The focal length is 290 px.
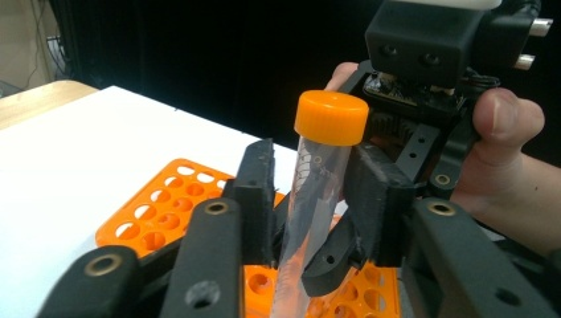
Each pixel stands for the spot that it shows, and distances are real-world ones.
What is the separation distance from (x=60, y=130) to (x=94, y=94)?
4.35 inches

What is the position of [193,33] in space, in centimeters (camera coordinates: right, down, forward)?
(-32.4, -47.1, 107.5)

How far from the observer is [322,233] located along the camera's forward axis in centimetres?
10.1

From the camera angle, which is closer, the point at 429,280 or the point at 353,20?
the point at 429,280

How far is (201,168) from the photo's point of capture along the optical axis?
0.304m

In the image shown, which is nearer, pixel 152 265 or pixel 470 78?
pixel 152 265

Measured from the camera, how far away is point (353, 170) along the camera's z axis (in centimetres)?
8.6

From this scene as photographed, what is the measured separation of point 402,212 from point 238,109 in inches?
43.50

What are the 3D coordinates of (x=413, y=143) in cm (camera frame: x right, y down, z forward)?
(6.0, -0.7, 12.9)

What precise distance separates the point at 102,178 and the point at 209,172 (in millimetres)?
132

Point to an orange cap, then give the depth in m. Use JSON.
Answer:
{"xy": [331, 118], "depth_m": 0.080}

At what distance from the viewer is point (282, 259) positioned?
0.352 feet

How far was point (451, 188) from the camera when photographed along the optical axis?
0.111m

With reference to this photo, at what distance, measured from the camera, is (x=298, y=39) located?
931 millimetres

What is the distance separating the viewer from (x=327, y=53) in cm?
91.7

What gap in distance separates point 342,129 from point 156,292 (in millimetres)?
61

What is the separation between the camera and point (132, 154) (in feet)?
1.210

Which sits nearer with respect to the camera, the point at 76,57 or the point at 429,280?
the point at 429,280
